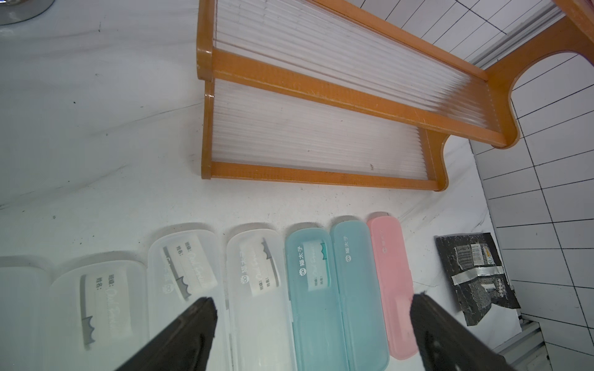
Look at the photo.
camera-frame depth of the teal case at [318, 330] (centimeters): 29.7
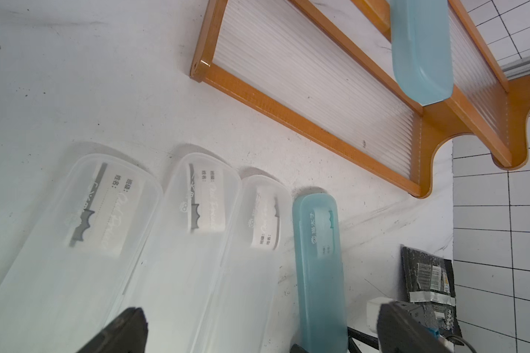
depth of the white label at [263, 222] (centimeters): 30.3
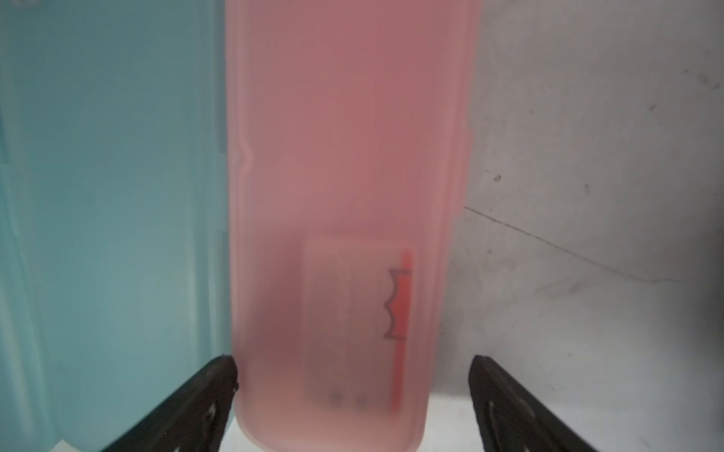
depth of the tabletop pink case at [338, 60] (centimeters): 8.9
